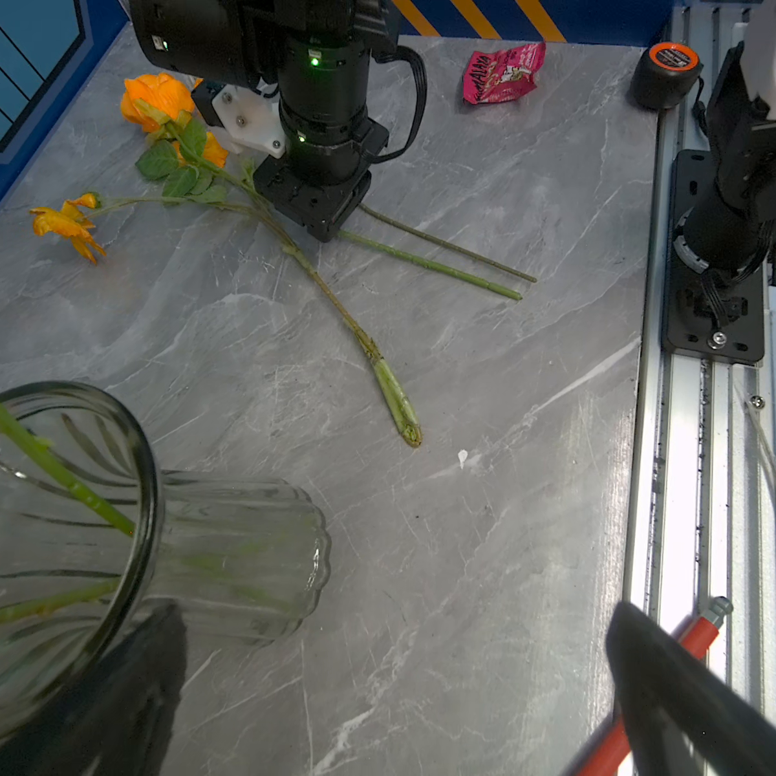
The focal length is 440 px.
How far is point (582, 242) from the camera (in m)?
0.40
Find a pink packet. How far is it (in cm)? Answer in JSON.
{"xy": [504, 71], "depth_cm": 46.1}
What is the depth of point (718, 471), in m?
0.32
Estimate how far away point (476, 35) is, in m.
0.57
